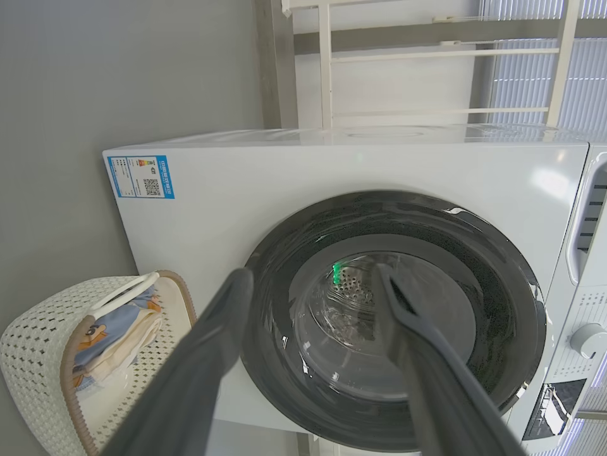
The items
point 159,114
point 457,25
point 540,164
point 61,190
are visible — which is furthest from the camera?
point 457,25

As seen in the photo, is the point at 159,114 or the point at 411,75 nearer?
the point at 159,114

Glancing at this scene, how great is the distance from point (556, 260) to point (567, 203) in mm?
83

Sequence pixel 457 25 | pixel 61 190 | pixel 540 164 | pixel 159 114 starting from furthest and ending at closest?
pixel 457 25
pixel 159 114
pixel 61 190
pixel 540 164

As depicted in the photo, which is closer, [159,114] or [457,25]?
[159,114]

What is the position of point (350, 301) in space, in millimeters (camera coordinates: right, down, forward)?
(81, 127, 536)

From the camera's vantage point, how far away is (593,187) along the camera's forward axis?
1.175 ft

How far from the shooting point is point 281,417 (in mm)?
641

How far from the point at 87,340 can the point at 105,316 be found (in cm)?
3.0

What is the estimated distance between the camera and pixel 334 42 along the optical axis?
1009 millimetres

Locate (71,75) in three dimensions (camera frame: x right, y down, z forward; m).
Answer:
(-0.336, -0.222, 0.452)

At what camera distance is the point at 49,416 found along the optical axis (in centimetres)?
35.1

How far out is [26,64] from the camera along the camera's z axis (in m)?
0.389

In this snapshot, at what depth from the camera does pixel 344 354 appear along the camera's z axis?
57.7cm

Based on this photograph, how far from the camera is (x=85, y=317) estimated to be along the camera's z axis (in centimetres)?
35.9

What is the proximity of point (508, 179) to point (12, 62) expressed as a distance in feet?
2.046

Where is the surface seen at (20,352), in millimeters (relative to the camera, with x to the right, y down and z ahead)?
(-313, 138, 351)

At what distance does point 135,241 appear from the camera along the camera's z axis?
53.7cm

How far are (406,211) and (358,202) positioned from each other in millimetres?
62

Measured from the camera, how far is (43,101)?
0.416m

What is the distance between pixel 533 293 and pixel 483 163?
18.7 centimetres

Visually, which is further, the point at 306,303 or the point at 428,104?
the point at 428,104

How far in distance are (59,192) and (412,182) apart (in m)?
0.487
